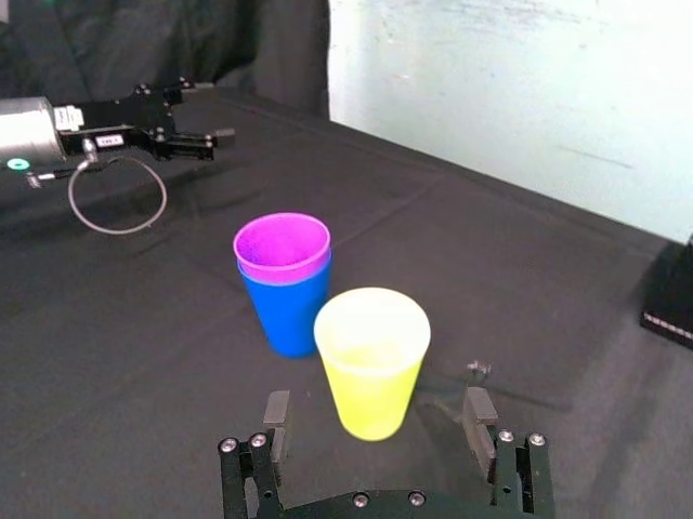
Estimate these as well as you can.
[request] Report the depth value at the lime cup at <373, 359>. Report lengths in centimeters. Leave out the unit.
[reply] 27.6
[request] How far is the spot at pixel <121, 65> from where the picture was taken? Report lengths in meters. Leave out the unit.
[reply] 0.754
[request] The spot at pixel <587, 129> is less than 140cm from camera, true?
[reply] yes
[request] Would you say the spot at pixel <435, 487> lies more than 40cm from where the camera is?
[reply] no
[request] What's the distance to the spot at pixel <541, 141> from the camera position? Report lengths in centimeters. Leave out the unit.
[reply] 74.6
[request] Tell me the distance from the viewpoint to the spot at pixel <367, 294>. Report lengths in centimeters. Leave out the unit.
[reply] 25.9
